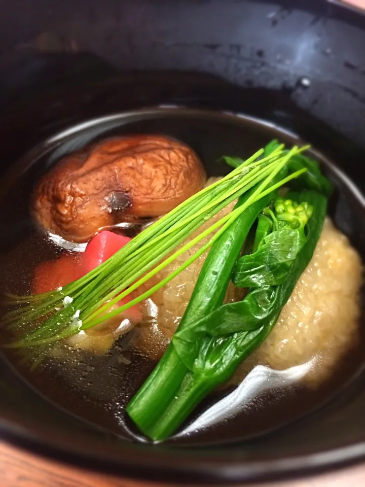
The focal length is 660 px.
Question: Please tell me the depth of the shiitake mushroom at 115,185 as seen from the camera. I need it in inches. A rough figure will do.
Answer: 7

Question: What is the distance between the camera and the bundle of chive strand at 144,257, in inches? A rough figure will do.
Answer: 6

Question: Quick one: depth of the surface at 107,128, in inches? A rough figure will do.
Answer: 8

